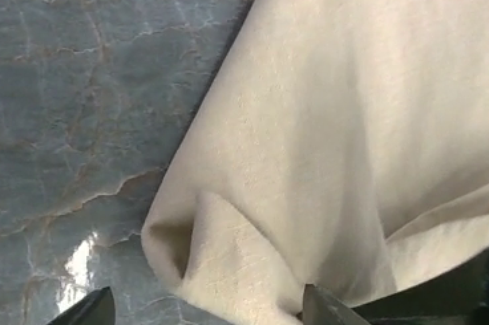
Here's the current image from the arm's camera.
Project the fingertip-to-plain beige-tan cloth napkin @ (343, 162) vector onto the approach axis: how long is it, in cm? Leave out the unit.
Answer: 12.0
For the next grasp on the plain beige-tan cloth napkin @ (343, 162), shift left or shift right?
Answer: right
